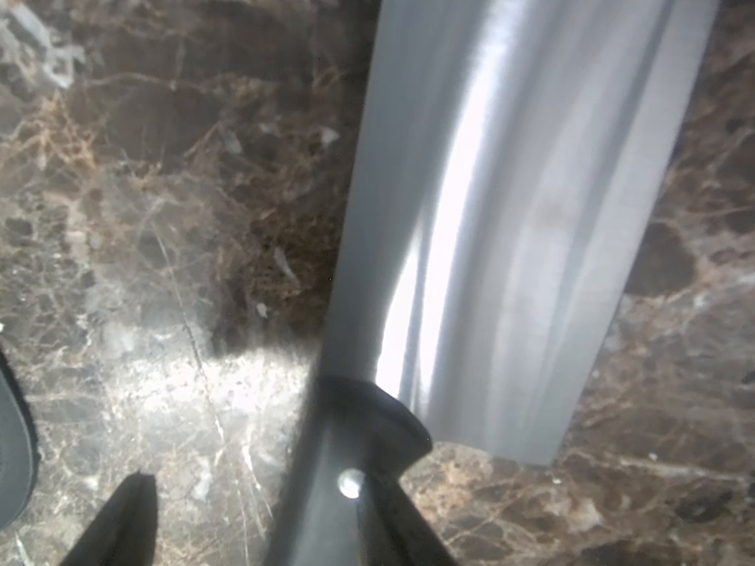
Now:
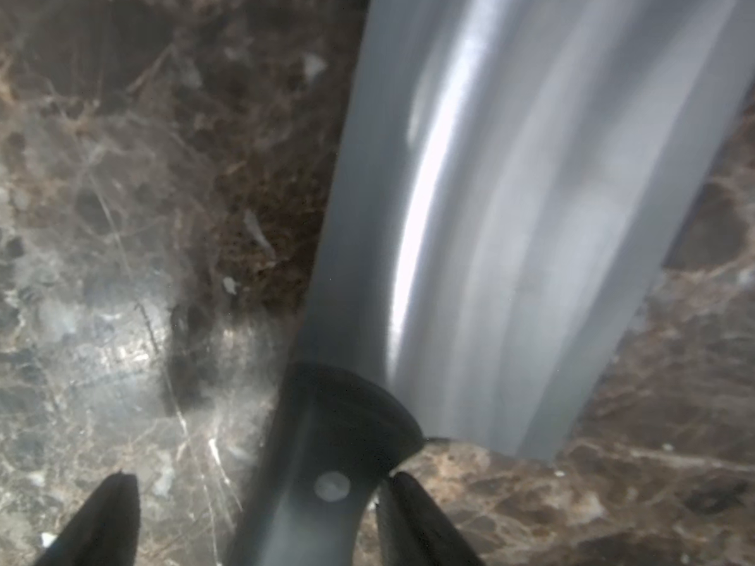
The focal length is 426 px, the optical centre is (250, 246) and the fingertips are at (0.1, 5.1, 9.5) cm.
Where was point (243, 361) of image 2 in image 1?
[272, 376]
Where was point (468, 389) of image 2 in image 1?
[468, 399]
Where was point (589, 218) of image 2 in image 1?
[554, 249]
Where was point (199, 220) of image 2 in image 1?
[237, 256]
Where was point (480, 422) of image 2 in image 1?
[480, 430]
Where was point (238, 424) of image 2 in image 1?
[268, 432]
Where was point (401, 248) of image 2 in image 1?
[404, 278]
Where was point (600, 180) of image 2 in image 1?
[559, 217]
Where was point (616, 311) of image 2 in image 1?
[588, 328]
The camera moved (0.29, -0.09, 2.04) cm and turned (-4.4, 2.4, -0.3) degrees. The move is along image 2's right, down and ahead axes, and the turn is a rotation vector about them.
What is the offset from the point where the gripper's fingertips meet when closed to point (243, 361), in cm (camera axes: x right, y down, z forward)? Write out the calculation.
Match in image 1: (272, 376)
Lens distortion: small, but non-square pixels can throw off triangulation
Depth by eye: about 10.4 cm
Right of the camera: about -0.2 cm
Down from the camera: about 2.6 cm
Offset = (right, down, depth) - fingertips = (-0.2, 2.6, 10.4) - (0.1, 5.1, 9.5) = (-0.3, -2.5, 0.9) cm
Between the fingers? no
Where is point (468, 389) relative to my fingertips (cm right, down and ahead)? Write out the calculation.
Match in image 1: (468, 399)
Lens distortion: small
Corrected for the turn = (468, 399) rotated by (4.4, -2.4, 0.3) degrees = (440, 361)
Disparity in x = 440 - 468 = -28 px
Pixels from centre = 440 - 250 = 190 px
Depth = (focal length * move right - pixels from centre * move ahead) / disparity = (426 * 0.29 - 190 * 2.04) / (-28) = (123.54 - 387.6) / (-28) = -264.06 / (-28) = 9.4 cm
Right of the camera: about 4.8 cm
Down from the camera: about 3.0 cm
Offset = (right, down, depth) - fingertips = (4.8, 3.0, 9.4) - (0.1, 5.1, 9.5) = (4.7, -2.1, -0.1) cm
Between the fingers? no
